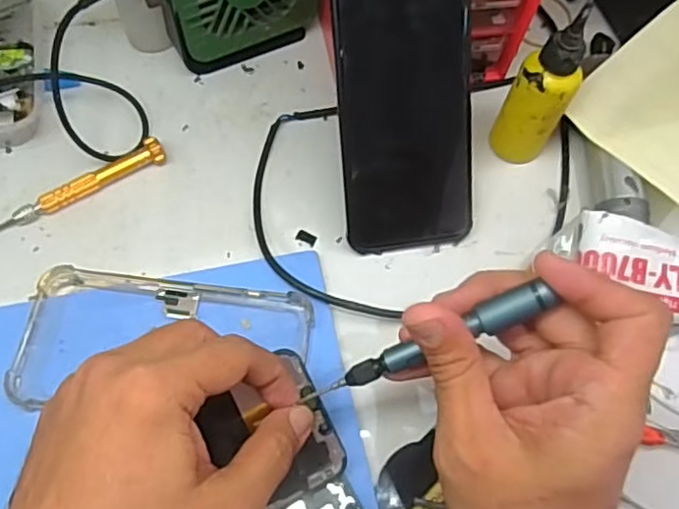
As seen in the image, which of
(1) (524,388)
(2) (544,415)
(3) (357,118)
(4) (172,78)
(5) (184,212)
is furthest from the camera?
(4) (172,78)

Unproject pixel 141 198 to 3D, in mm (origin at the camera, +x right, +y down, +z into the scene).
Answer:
(-124, -36, 399)

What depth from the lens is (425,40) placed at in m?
0.351

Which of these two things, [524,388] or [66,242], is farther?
[66,242]

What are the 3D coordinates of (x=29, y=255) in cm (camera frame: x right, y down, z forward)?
(-18.4, 0.0, 37.8)

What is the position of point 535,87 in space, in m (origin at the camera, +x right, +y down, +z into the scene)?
(0.114, -0.098, 0.369)

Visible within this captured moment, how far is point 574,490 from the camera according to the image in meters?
0.241

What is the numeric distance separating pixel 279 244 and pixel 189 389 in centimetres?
15.1

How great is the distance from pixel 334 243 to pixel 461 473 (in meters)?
0.177

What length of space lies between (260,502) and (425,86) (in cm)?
23.2

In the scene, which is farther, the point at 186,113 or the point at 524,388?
the point at 186,113

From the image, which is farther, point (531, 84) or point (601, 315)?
point (531, 84)

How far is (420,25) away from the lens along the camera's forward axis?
347mm

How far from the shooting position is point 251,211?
399 mm

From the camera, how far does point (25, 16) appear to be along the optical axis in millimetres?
412

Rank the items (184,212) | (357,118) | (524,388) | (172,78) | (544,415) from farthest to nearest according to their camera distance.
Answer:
(172,78), (184,212), (357,118), (524,388), (544,415)

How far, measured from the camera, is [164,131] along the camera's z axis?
0.419 metres

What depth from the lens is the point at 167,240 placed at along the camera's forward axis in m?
0.389

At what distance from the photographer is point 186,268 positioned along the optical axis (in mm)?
381

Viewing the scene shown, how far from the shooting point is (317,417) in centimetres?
32.1

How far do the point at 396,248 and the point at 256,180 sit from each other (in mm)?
99

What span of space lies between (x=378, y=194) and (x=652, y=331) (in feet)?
0.571

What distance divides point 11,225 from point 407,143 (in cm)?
24.1
